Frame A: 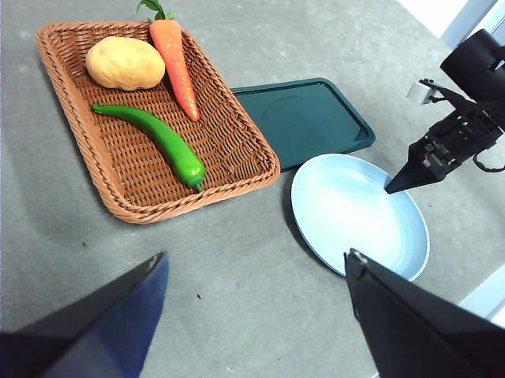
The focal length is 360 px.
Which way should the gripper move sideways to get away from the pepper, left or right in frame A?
Right

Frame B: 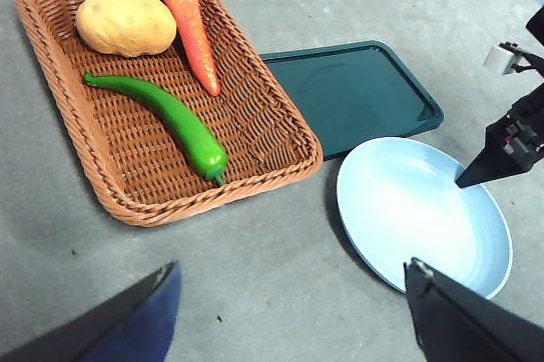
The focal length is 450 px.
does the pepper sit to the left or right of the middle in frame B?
Left

